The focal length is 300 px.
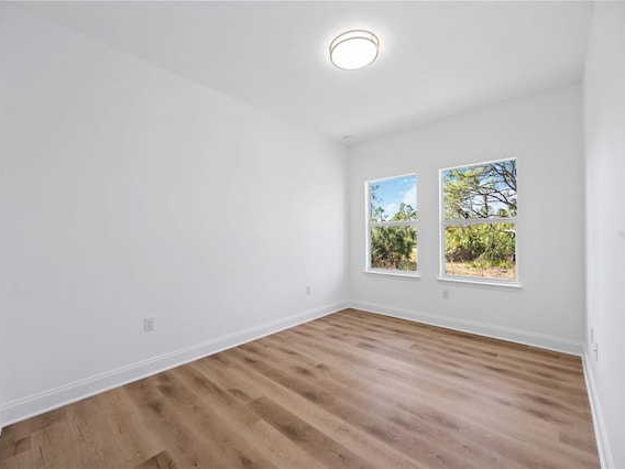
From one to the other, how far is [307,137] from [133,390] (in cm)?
345

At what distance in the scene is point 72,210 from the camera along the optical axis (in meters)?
2.12

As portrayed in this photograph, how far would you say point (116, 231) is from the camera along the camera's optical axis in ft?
7.69

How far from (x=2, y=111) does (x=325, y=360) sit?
3018 mm

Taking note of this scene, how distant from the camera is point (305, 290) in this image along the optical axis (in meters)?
4.07

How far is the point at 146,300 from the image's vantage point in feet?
8.28

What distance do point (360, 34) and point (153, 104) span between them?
1.81m

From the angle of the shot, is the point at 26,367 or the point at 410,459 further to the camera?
the point at 26,367

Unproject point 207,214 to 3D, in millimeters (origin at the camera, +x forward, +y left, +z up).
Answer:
(2970, 1055, 205)

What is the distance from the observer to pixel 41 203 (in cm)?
199

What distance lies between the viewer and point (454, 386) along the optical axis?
91.5 inches

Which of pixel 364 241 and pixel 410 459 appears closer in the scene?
pixel 410 459

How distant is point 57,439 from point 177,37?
277 centimetres

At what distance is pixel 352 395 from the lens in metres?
2.20

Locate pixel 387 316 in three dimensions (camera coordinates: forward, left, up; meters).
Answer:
(4.28, -1.07, -1.17)

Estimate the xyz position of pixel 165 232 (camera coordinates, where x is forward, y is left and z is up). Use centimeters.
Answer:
(265, 132, 2)

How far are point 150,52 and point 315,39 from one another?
1351mm

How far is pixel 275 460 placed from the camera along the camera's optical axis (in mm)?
1565

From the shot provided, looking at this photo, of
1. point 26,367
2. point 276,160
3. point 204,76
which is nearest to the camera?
point 26,367

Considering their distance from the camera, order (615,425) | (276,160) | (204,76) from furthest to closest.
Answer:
(276,160) > (204,76) > (615,425)

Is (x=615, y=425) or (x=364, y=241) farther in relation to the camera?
(x=364, y=241)

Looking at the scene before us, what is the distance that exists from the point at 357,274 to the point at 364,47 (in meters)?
3.24

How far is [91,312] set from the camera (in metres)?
2.22
